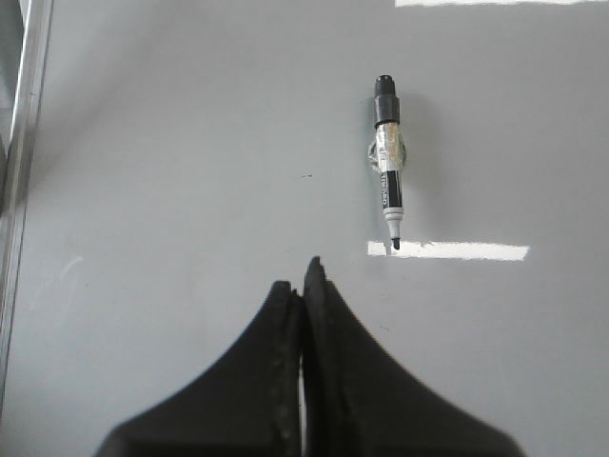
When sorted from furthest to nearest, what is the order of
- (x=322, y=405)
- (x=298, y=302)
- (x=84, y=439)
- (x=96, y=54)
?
(x=96, y=54), (x=84, y=439), (x=298, y=302), (x=322, y=405)

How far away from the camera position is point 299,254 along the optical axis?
366mm

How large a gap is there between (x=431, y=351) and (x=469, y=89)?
0.684 feet

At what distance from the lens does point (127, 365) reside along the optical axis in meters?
0.359

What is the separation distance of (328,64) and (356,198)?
0.116 metres

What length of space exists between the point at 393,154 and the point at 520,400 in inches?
7.90

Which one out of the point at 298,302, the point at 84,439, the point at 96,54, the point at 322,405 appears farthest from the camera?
the point at 96,54

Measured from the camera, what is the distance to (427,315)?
35.4 cm

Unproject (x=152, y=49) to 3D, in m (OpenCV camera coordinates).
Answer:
(-0.130, -0.134, 0.399)

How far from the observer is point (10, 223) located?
0.373m

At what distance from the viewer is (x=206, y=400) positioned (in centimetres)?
6.6

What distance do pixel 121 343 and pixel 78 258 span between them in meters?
0.075

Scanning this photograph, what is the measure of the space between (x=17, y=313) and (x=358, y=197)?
0.281m

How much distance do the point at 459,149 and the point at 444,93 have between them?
4.7 centimetres

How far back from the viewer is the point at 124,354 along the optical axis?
1.181ft

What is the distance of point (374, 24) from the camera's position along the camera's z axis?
39.3 centimetres

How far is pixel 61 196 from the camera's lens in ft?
1.250

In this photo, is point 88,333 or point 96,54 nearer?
point 88,333

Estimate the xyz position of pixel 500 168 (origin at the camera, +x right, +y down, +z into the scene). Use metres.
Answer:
(0.154, -0.030, 0.369)

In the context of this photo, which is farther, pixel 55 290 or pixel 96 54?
pixel 96 54

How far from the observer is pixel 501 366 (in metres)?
0.345

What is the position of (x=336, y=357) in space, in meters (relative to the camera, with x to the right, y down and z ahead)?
(0.005, 0.026, 0.082)
